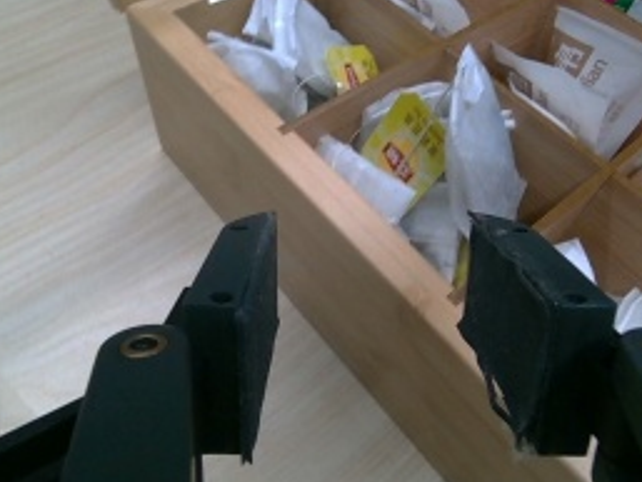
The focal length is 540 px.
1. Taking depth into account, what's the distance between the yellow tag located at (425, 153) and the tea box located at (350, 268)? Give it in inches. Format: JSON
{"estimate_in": 1.7}
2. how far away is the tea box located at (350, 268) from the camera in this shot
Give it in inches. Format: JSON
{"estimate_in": 6.0}
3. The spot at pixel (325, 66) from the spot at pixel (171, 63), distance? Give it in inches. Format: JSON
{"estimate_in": 2.1}
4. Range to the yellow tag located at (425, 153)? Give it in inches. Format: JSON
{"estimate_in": 6.4}
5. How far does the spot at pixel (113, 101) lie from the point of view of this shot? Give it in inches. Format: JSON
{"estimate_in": 10.5}
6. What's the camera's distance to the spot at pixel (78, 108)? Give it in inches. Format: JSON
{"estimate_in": 10.4}
